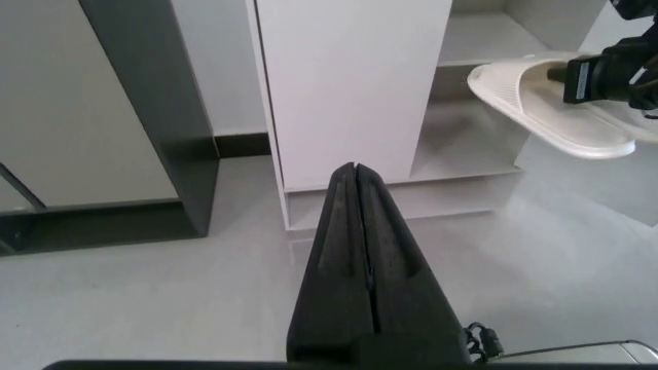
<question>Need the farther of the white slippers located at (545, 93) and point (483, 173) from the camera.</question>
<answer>Point (483, 173)</answer>
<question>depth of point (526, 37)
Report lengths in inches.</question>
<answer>About 26.0 inches</answer>
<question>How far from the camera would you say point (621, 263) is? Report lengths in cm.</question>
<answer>About 82.4 centimeters</answer>
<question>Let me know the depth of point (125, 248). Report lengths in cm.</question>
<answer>About 82.0 centimeters</answer>
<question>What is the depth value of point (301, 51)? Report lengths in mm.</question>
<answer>About 505 millimeters</answer>
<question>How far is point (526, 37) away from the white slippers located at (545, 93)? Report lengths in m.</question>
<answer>About 0.294 meters</answer>
